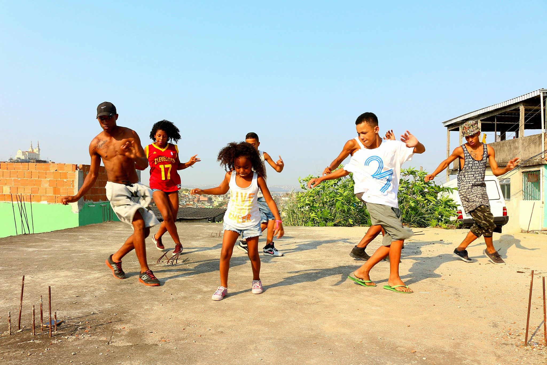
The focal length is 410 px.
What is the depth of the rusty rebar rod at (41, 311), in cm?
304.3
